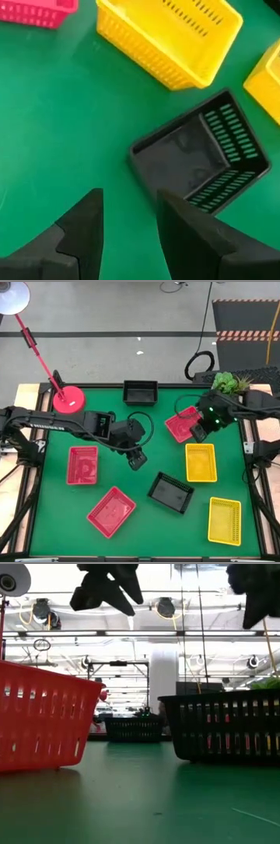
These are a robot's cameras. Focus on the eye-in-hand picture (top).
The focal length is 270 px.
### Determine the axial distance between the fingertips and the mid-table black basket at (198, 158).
Still 23.9 centimetres.

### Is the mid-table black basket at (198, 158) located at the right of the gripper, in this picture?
yes

